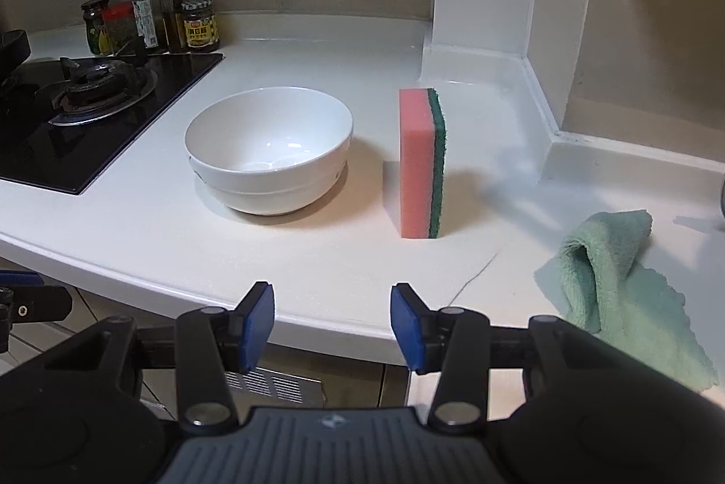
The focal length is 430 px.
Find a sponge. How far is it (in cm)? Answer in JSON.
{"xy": [423, 135], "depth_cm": 30.2}
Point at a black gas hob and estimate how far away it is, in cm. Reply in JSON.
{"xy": [57, 122], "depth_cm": 55.3}
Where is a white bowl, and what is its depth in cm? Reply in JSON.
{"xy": [267, 151], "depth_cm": 45.3}
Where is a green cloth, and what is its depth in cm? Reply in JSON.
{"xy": [620, 300], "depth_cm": 24.3}
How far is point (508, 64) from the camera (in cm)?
57.5
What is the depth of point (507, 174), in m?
0.434
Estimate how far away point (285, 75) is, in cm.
65.2
